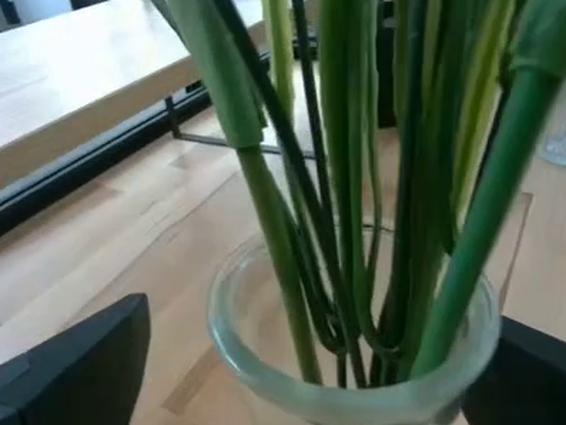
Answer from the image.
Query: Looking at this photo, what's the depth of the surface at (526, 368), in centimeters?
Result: The camera is 7.8 centimeters from the surface at (526, 368).
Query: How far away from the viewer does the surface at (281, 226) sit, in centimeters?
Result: Somewhere near 7.9 centimeters.
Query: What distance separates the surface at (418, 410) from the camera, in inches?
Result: I'd estimate 2.8 inches.
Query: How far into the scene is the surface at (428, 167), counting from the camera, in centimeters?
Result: It's about 7.2 centimeters away.
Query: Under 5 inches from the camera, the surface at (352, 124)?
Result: Yes
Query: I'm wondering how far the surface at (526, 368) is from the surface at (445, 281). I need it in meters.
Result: Estimated: 0.024 meters.
